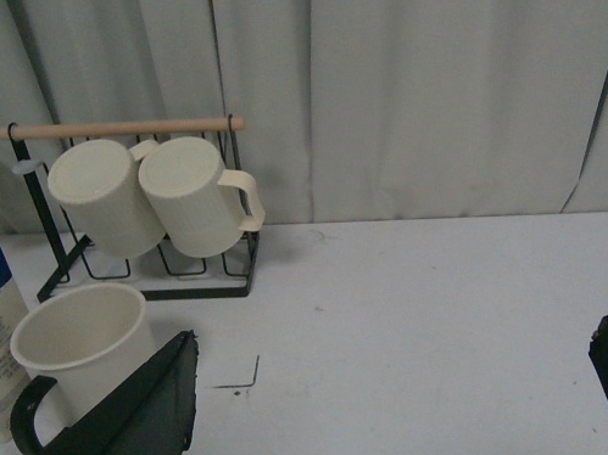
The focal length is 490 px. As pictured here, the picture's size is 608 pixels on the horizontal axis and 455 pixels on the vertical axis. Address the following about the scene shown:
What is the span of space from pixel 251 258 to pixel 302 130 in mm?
160

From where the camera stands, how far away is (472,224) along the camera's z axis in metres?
0.627

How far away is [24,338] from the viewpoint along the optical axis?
365 millimetres

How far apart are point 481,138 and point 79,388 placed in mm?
478

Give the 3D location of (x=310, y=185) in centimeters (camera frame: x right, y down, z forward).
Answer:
(0.8, -5.3, 60.9)

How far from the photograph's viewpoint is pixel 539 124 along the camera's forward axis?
54.6 centimetres

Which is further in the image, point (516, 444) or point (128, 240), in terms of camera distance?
point (128, 240)

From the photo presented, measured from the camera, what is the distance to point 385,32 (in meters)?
0.487

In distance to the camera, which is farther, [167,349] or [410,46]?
[410,46]

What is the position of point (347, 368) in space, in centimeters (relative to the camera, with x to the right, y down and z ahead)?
(4.0, 12.6, 43.3)

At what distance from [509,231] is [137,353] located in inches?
18.31

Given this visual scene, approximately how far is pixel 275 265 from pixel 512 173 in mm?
315

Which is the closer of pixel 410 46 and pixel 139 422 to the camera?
pixel 139 422

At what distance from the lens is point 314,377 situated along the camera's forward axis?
0.427 m

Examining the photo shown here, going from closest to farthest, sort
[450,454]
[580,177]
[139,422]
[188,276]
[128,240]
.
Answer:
[139,422], [450,454], [128,240], [188,276], [580,177]

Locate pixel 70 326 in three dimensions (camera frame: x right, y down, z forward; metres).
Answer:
(-0.190, 0.081, 0.407)

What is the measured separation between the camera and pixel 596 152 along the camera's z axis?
564mm

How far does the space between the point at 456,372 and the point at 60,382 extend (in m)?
0.311

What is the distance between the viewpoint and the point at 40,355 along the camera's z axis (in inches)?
14.77

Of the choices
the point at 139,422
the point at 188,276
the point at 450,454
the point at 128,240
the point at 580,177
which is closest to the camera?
the point at 139,422

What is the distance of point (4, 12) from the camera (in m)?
0.496

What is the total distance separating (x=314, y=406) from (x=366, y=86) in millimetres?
329

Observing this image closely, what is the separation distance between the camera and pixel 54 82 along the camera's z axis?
0.547 m
